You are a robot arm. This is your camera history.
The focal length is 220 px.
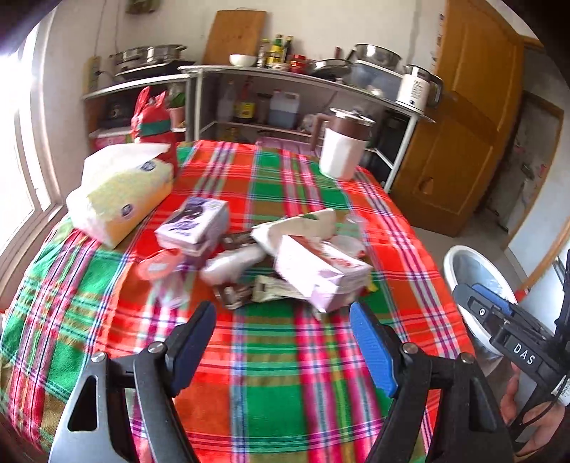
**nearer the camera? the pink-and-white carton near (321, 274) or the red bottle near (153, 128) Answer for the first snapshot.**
The pink-and-white carton

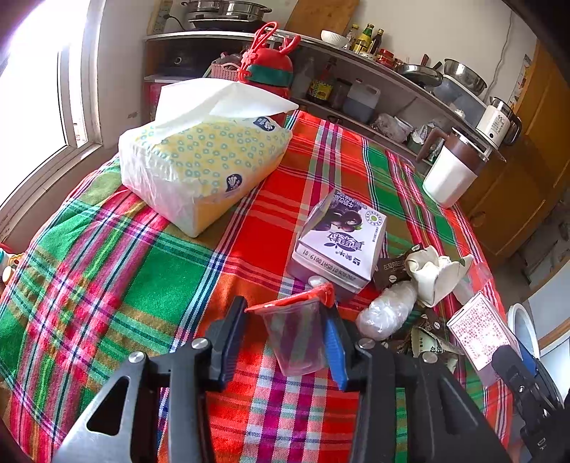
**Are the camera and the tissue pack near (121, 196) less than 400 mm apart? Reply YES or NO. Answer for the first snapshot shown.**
YES

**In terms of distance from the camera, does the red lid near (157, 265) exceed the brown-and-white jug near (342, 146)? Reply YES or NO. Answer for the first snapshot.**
NO

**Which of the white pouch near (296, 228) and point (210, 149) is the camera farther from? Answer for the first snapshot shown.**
Point (210, 149)

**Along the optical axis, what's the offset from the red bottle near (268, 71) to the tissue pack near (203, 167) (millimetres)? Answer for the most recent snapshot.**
-54 mm

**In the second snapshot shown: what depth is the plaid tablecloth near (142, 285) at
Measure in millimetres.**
118 mm

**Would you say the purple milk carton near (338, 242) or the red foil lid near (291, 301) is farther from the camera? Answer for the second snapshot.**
The purple milk carton

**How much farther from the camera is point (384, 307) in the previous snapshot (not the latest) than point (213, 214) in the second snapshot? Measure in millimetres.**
63 mm

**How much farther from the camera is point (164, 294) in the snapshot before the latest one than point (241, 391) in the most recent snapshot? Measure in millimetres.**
81 mm

